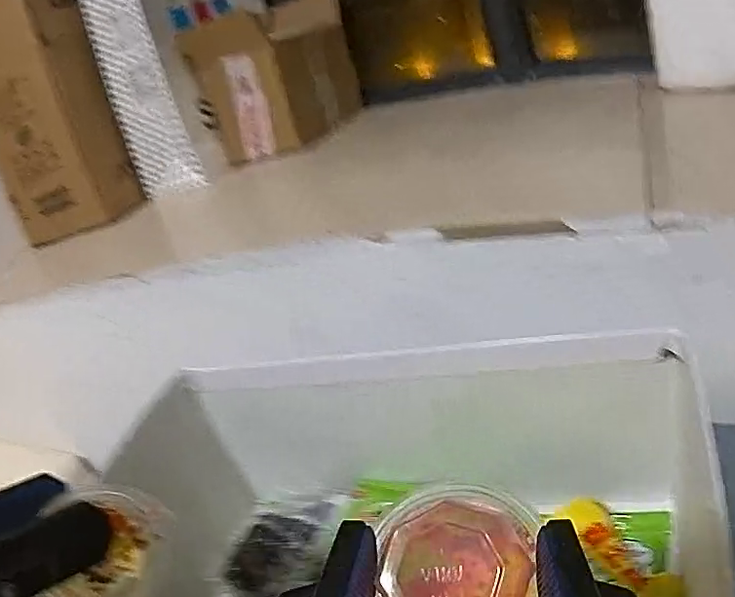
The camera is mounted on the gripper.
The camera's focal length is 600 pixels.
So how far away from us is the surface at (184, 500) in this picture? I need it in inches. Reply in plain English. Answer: About 13 in from the camera.
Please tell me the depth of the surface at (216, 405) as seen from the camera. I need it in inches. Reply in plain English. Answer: The camera is 14 in from the surface at (216, 405).
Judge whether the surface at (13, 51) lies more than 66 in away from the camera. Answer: no
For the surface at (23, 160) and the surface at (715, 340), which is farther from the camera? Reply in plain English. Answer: The surface at (23, 160) lies farther out.
